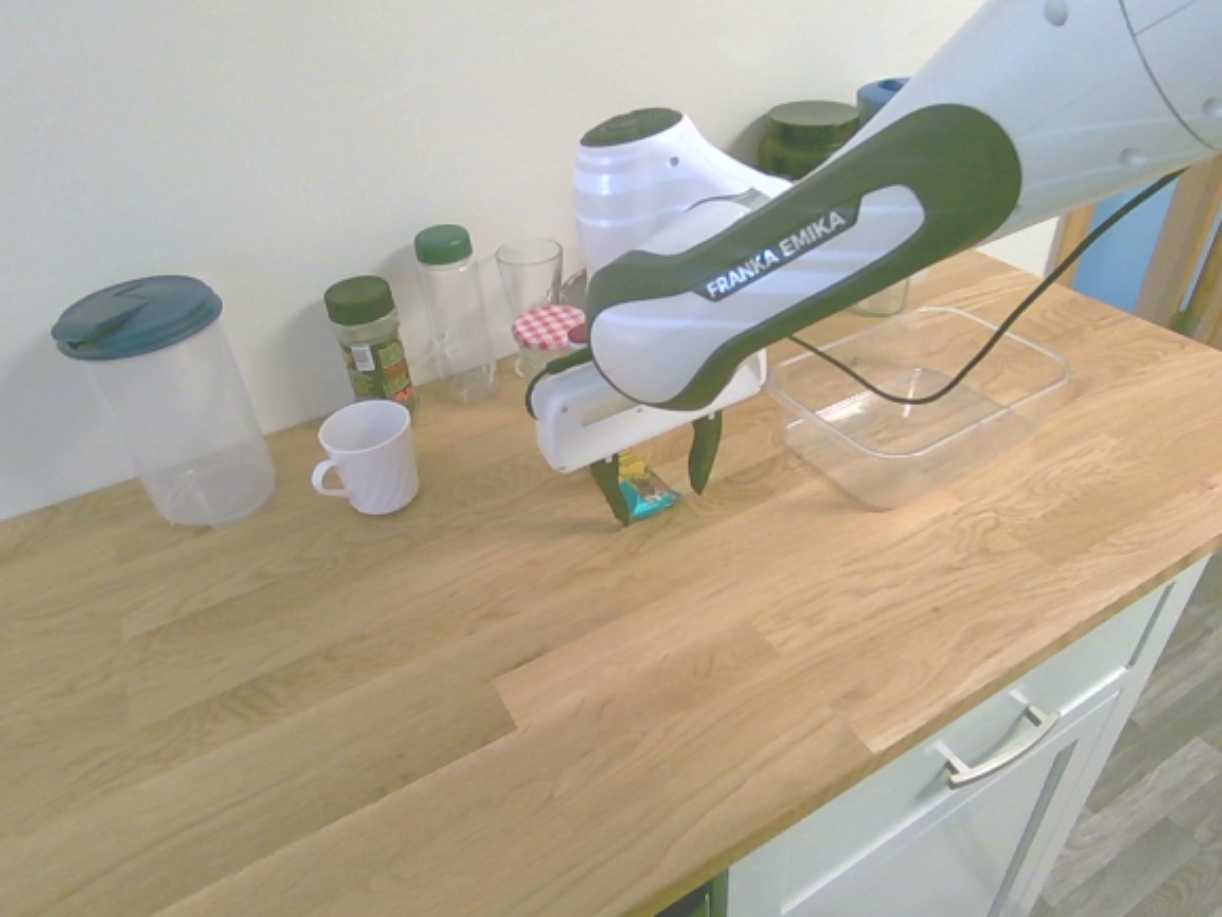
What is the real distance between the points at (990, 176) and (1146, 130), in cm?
5.7
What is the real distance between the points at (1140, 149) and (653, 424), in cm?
40.4
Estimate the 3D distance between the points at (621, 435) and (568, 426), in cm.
5.1
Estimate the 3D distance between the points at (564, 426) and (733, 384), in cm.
15.4
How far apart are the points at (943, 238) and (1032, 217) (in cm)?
3.9
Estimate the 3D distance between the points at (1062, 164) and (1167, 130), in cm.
3.6
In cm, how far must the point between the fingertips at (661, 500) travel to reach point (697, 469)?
4.4
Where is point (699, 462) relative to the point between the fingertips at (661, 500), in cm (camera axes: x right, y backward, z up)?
3.3, 1.5, 3.5
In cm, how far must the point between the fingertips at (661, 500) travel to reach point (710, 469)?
5.3
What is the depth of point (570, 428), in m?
0.638
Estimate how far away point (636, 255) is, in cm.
47.0
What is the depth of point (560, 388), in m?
0.624
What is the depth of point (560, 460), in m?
0.652
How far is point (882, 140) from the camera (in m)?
0.347
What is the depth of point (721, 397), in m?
0.693
